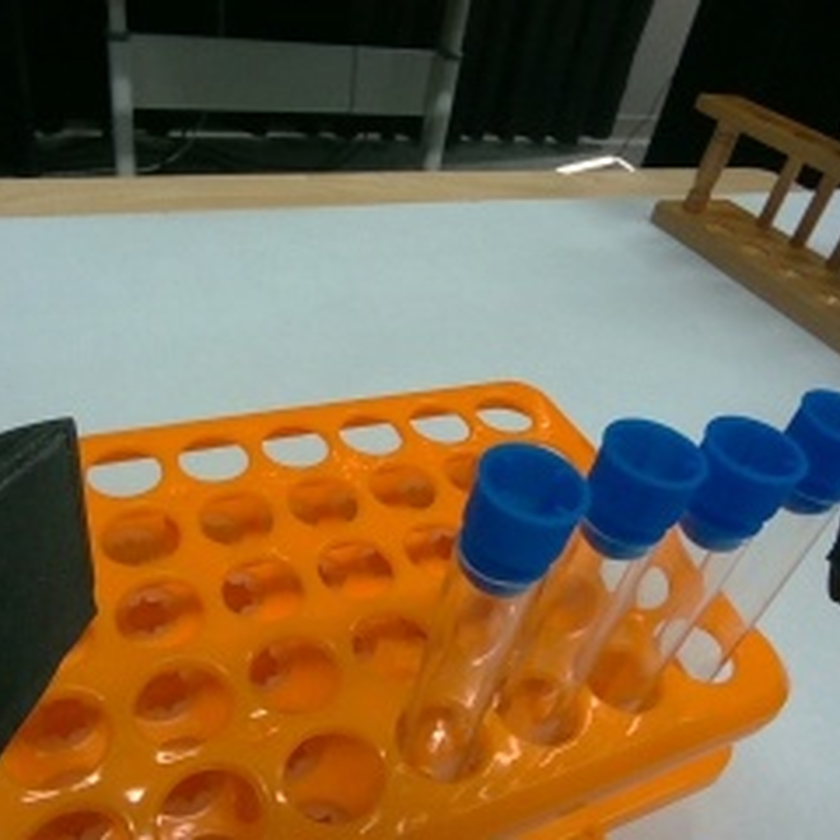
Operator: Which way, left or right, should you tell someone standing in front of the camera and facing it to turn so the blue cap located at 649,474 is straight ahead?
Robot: Left.
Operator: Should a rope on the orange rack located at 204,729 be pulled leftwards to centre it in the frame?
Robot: No.
